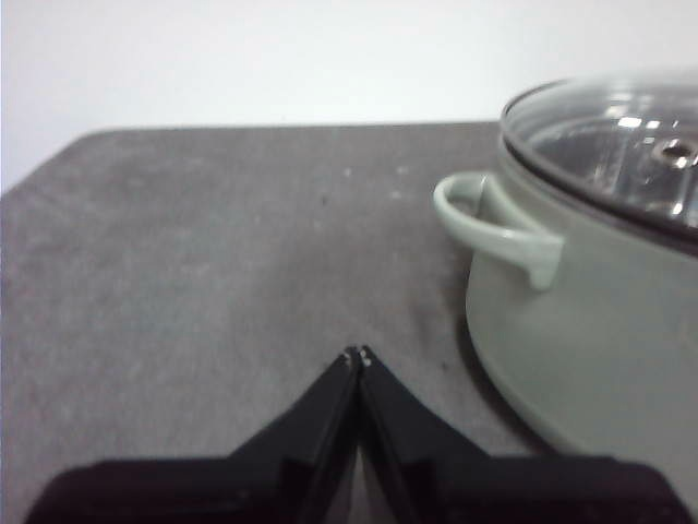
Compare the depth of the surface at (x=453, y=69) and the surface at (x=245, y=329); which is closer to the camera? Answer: surface at (x=245, y=329)
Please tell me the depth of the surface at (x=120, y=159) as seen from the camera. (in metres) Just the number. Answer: 0.609
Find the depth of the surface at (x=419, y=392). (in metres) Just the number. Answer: 0.284
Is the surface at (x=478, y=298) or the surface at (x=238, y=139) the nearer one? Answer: surface at (x=478, y=298)
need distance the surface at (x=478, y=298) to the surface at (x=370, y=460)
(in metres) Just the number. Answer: 0.184
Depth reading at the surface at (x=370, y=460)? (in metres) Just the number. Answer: 0.103
